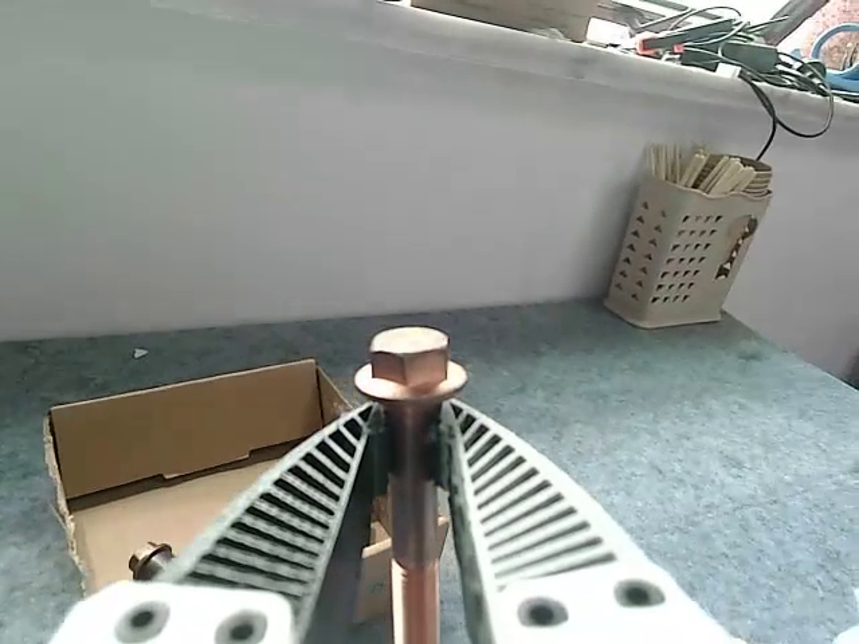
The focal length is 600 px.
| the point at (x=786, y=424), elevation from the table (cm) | 0.0 |
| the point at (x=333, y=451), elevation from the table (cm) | 19.3 |
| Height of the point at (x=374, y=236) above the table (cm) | 8.0 |
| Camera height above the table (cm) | 26.8 |
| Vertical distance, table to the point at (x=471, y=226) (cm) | 9.1 |
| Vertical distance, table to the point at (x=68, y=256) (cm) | 6.4 |
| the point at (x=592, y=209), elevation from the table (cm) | 11.1 |
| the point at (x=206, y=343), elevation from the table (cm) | 0.0 |
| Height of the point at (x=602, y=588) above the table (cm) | 20.9 |
